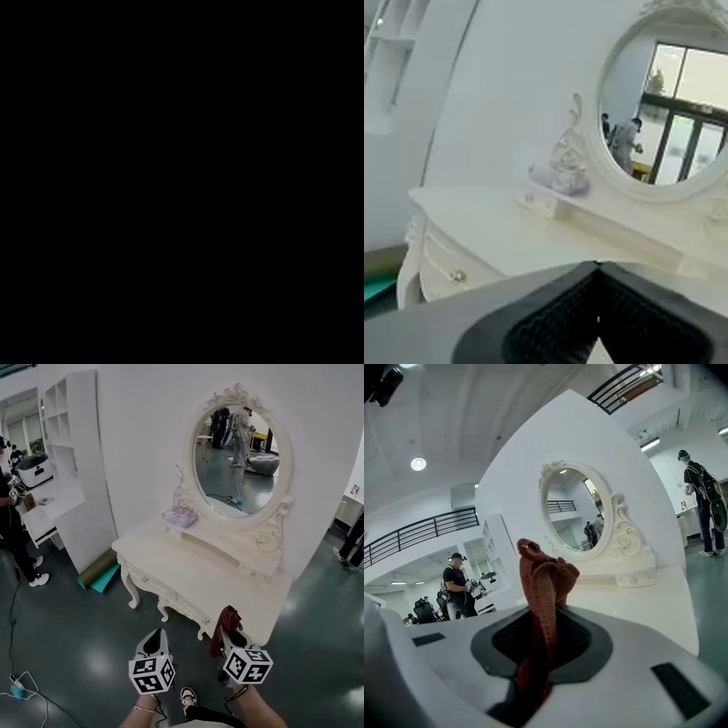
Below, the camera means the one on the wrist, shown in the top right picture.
the depth at the spot at pixel (723, 14) in centimeters? -> 52.6 cm.
Nearer to camera: the spot at pixel (530, 268), or the spot at pixel (518, 295)? -> The spot at pixel (518, 295).
How far would I have to move to get from the spot at pixel (408, 92) to the spot at pixel (415, 200) in a straight line in centimeters? -> 82.3 cm.
Compute the depth of the spot at pixel (686, 29) in camera coordinates. In centimeters, please. -> 62.8 cm.
What is the depth value of the spot at pixel (408, 92) in centimeters? -> 121.9 cm.
How far does the spot at pixel (723, 14) sit from the spot at pixel (518, 295) in centimeters? -> 85.3 cm.
How far into the scene is the spot at pixel (498, 99), counting from the camera in centimeters? -> 110.2 cm.
camera to the spot at pixel (415, 200) distance pls
In centimeters, please. -> 67.0 cm.
